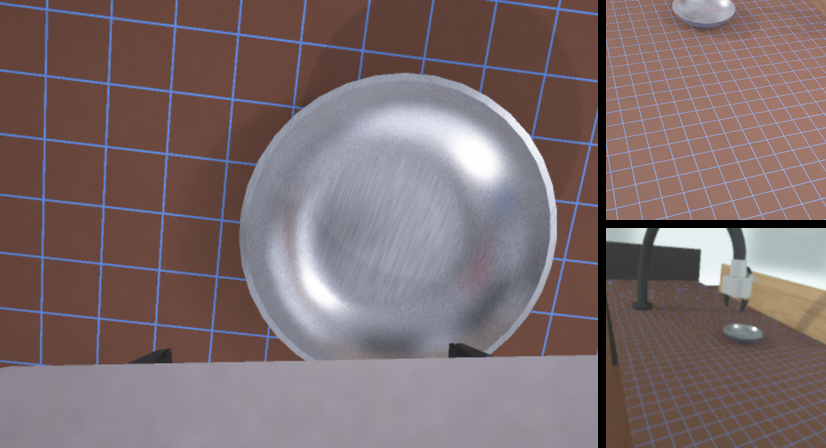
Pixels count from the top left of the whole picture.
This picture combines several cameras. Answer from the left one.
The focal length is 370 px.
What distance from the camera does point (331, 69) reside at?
0.606 feet

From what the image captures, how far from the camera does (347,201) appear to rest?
0.190 metres

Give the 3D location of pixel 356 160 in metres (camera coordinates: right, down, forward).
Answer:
(0.029, -0.032, 0.187)

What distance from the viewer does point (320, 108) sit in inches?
6.25

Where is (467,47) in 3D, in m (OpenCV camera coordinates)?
(0.085, -0.089, 0.183)

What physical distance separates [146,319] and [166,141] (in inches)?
3.83

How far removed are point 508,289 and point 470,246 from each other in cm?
2.7

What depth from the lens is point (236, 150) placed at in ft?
0.625

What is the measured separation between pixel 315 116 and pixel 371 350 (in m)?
0.119

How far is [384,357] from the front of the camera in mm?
185

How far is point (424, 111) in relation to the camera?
0.170 metres

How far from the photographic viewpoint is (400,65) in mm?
184

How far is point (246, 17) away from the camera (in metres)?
0.181

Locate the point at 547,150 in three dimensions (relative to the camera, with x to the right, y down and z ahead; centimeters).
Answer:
(13.0, -3.9, 19.1)

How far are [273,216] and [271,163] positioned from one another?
0.028 metres

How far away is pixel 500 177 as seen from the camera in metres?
0.175
